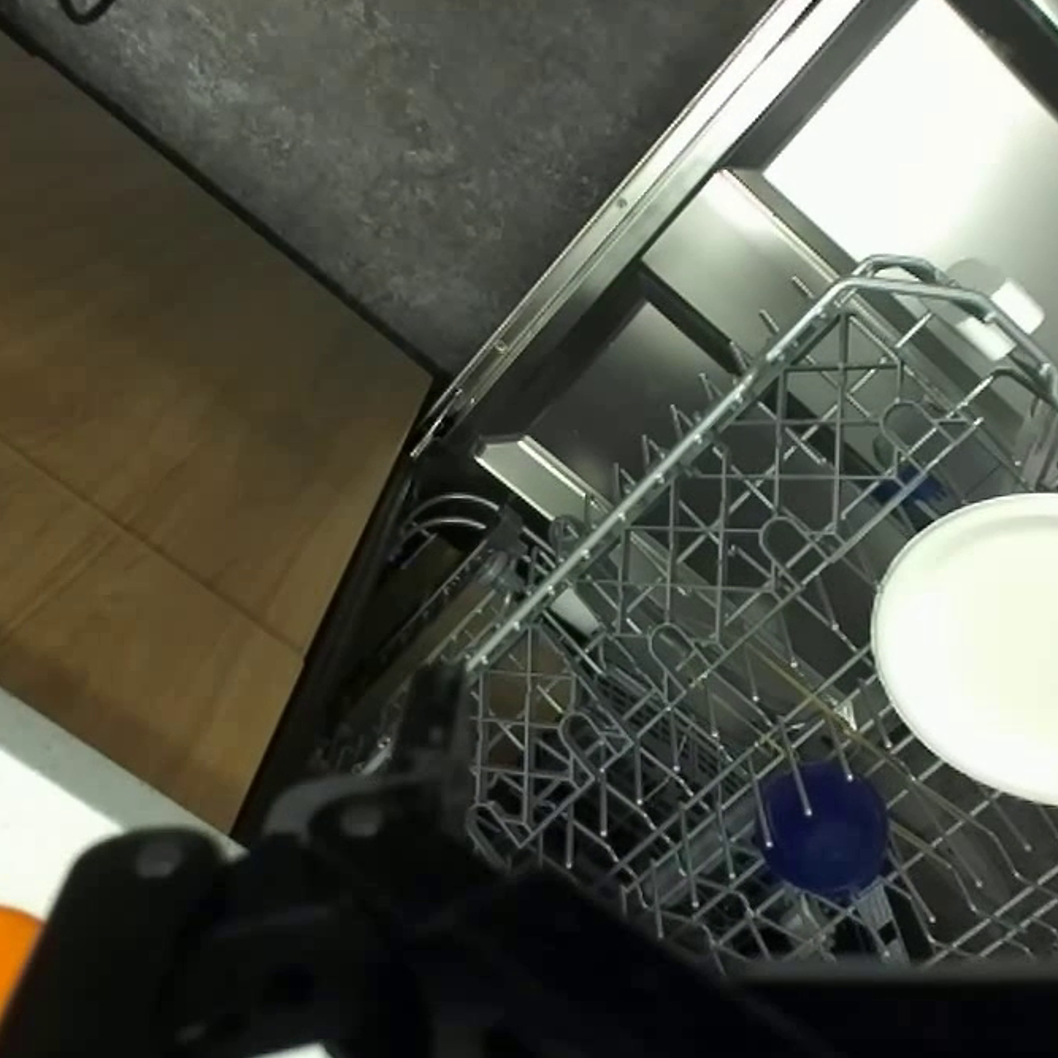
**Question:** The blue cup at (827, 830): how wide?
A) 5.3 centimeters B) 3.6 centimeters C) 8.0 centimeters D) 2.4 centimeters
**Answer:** C

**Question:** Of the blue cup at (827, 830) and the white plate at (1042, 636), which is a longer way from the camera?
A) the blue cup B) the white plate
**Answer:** A

